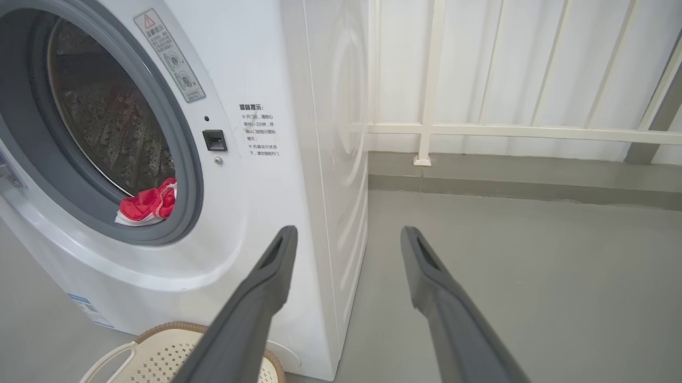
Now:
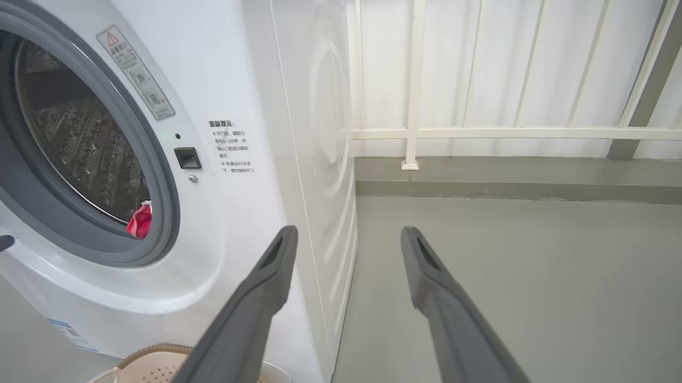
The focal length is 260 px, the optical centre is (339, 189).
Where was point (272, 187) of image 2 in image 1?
[295, 171]
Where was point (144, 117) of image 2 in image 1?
[175, 99]
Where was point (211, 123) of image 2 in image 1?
[241, 106]
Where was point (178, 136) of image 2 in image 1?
[206, 118]
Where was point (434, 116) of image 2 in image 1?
[449, 112]
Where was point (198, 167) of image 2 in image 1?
[224, 149]
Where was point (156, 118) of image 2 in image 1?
[187, 100]
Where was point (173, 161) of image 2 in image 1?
[201, 143]
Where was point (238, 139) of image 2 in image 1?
[267, 123]
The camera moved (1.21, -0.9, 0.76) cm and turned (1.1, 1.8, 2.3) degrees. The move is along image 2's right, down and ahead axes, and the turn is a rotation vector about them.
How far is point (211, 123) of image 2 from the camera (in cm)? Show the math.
Same point in image 1: (241, 106)
Lens distortion: small
Without the rotation = (241, 106) rotated by (-1.1, -1.8, -2.3) degrees = (229, 115)
Shift in x = 229 - 211 = 18 px
Pixels from centre = 229 - 339 = -110 px
Depth = (focal length * move right - pixels from centre * move ahead) / shift = (260 * 1.21 - (-110) * 0.76) / 18 = (314.6 - (-83.6)) / 18 = 398.2 / 18 = 22.1 cm
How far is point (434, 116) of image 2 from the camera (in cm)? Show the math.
Same point in image 1: (449, 112)
Lens distortion: small
Without the rotation = (449, 112) rotated by (-1.1, -1.8, -2.3) degrees = (436, 114)
Shift in x = 436 - 434 = 2 px, too small to triangulate
Depth by eye ~ 104.2 cm
